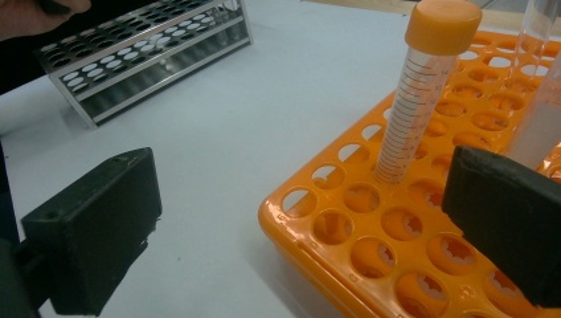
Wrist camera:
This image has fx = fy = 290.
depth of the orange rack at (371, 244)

About 0.13 m.

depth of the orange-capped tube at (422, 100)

About 0.11 m.

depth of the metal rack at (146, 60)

About 0.34 m.

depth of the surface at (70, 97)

About 0.30 m.

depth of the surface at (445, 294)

About 0.11 m.

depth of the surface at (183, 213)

About 0.22 m.

